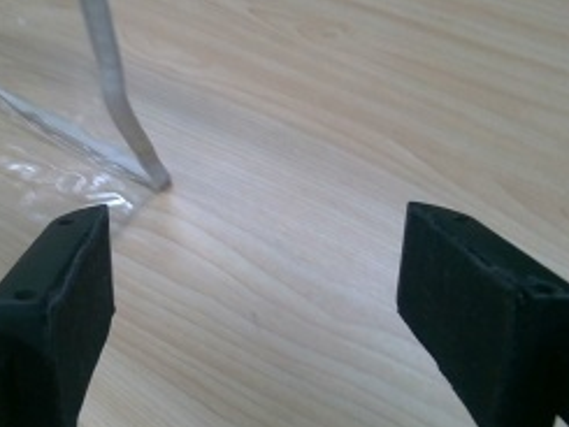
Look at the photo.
Q1. Quick one: depth of point (193, 165)? No need to be exact.
A1. 29 cm

Q2. What's the range from the camera to point (365, 321)? No need to be exact.
A2. 25 cm

Q3. Estimate, in the real 3D scene, the distance from point (226, 344) to point (193, 165). No need to be exact.
A3. 11 cm

